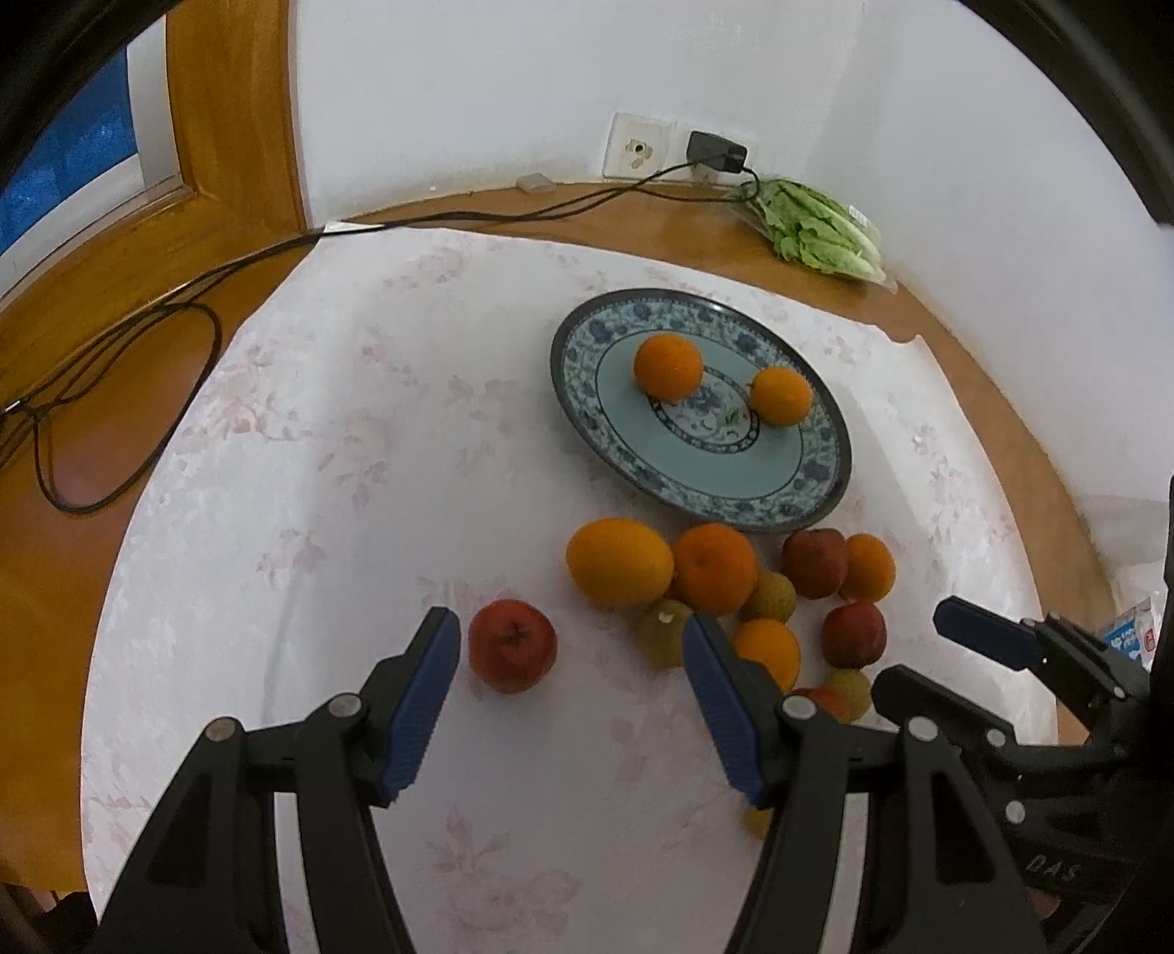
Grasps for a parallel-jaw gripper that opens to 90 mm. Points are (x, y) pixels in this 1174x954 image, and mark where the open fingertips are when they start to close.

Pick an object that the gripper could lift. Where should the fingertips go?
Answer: [[440, 634], [581, 670]]

